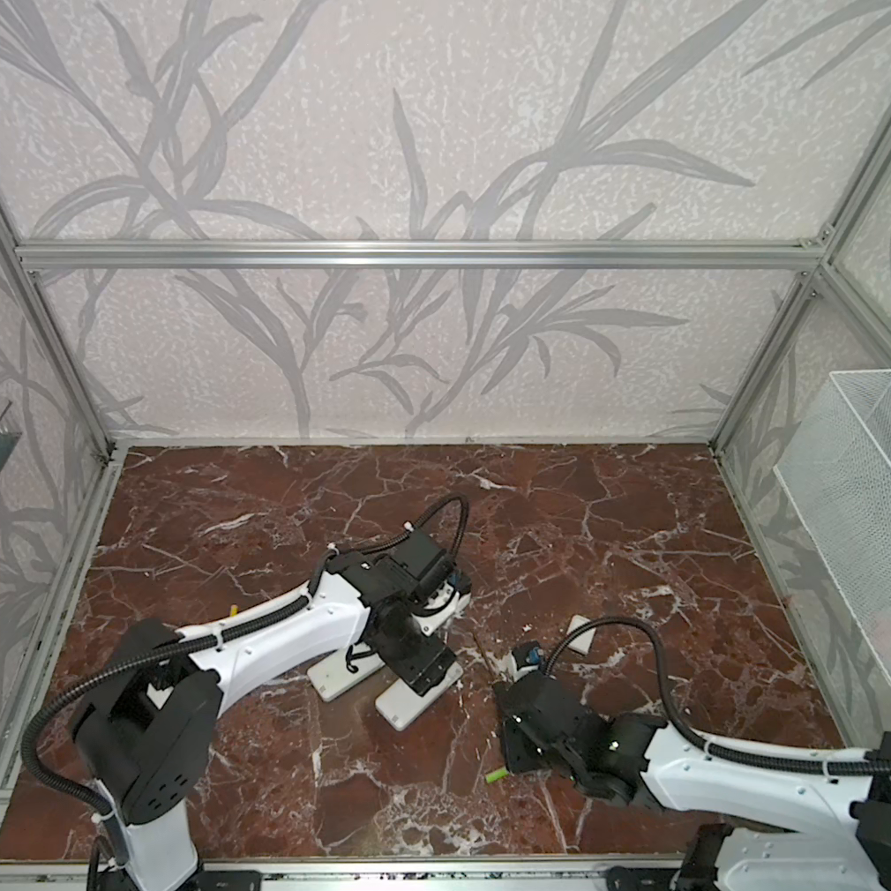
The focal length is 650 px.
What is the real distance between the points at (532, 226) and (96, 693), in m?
0.855
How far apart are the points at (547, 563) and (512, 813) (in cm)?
40.3
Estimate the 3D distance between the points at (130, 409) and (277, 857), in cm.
82.9
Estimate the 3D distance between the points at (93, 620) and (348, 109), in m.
0.821
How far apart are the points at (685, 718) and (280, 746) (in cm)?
56.8
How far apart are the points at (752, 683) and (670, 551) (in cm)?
24.3
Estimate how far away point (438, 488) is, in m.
1.189
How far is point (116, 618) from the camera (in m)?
1.012
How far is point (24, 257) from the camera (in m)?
0.962
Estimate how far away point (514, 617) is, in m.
1.009
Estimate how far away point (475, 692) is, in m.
0.933
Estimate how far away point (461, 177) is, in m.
0.914
